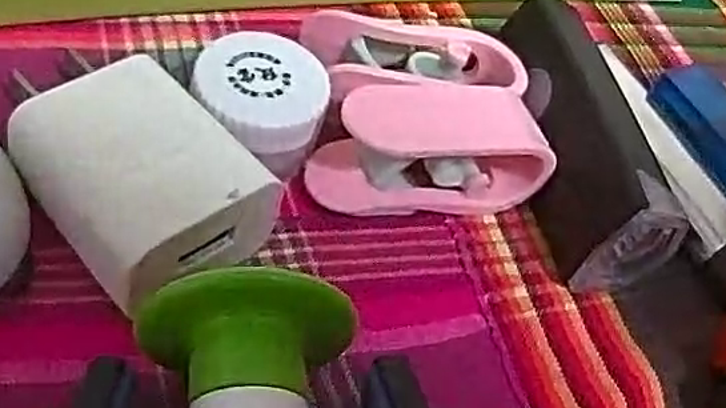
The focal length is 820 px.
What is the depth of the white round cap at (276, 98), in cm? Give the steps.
Actual size: about 2.8 cm
Edge pixels: (211, 43), (317, 133)
Apparent size = sqrt((317 - 211)^2 + (133 - 43)^2) = 139 px
Distance from the camera = focal length * actual size / apparent size = 820 * 2.8 / 139 = 16.5 cm
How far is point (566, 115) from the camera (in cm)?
16.1
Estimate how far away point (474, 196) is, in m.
0.163
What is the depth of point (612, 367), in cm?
14.6
